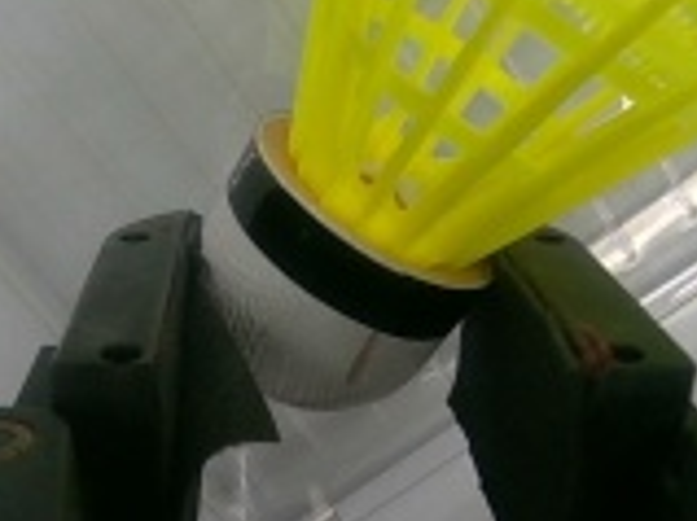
The spot at (374, 199) is how far from the camera? Report lengths in cm.
=> It's 9.0 centimetres away.
is the camera less than 9 centimetres away from the spot at (59, 326)
Write 1 for yes and 0 for no.
=> 0
What distance is the spot at (374, 510) from the camera at? Report lengths in cm.
=> About 14.6 centimetres.
Given the spot at (15, 440) and the spot at (488, 326), return the one farther from the camera.
=> It would be the spot at (488, 326).
Find the distance between the spot at (694, 352) and the camera. Report lengths in cm.
=> Looks like 14.6 centimetres.
Depth of the spot at (484, 365) from the viewer? Report lengths in cm.
=> Approximately 10.1 centimetres.
How much distance lies between the spot at (59, 326) and the spot at (374, 199), point to point? Report lengths in cm.
=> Looks like 6.2 centimetres.
